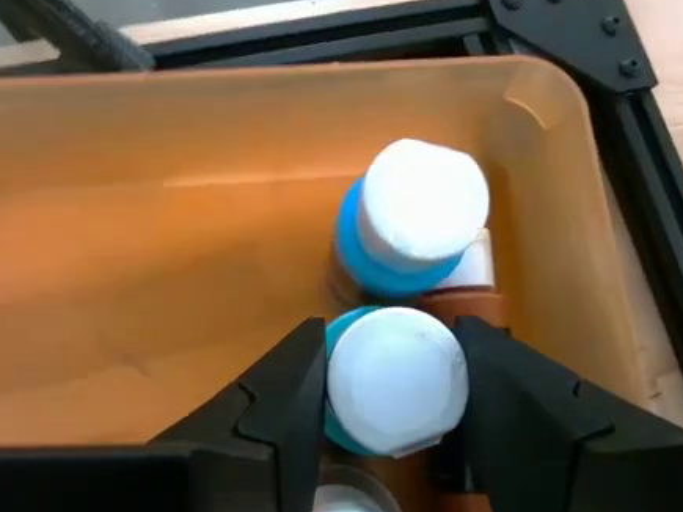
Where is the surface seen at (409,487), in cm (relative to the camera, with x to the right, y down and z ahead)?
(2.5, 8.4, 18.6)

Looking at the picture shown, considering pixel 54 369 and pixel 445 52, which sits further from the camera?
pixel 445 52

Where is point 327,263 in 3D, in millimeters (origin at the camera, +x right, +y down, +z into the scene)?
(-6, 3, 205)

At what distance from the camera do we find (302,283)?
0.203 metres

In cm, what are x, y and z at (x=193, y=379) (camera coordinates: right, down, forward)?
(-5.5, 4.6, 19.1)

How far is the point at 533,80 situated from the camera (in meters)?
0.161

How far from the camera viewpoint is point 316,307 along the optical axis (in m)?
0.201

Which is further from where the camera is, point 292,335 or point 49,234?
point 49,234

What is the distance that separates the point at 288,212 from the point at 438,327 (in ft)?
0.404

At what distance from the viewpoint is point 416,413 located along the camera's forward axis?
92 millimetres

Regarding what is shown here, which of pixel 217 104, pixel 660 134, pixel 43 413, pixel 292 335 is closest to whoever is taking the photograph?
pixel 292 335

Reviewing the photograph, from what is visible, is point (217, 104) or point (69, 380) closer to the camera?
point (217, 104)

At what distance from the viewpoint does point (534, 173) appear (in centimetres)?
18.0

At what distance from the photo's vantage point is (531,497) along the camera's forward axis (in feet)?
0.231

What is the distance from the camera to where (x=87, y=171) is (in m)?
0.189

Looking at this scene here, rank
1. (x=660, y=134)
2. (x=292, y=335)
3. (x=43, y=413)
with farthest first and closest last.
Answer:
(x=660, y=134) → (x=43, y=413) → (x=292, y=335)

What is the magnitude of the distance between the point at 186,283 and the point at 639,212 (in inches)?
7.47

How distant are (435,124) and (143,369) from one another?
0.140 m

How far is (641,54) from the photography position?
0.693 ft

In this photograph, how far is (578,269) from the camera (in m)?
0.164

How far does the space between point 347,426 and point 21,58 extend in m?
0.200

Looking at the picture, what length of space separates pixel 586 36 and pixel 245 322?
0.184 metres
